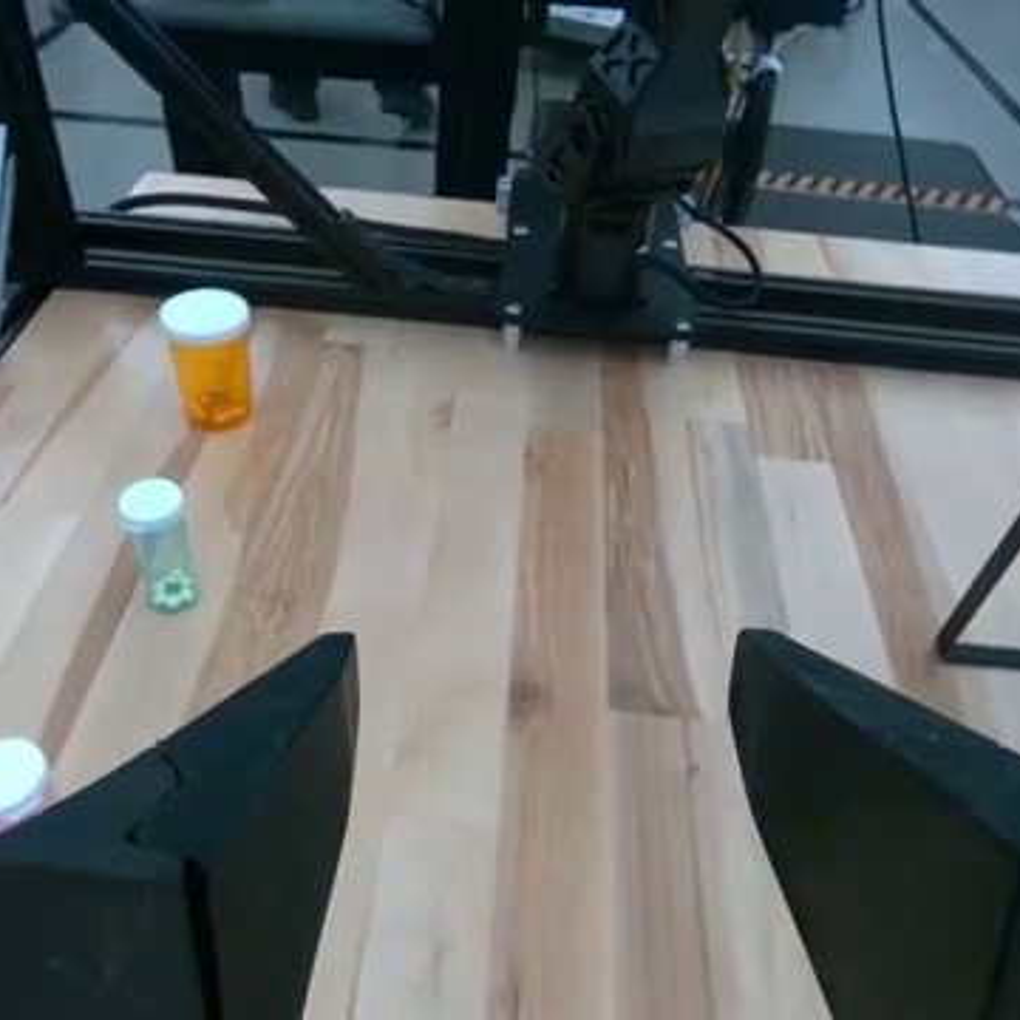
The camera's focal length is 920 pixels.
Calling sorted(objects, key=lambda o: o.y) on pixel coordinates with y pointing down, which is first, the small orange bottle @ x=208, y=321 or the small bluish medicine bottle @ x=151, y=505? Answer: the small orange bottle
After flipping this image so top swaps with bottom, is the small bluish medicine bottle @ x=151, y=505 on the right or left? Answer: left
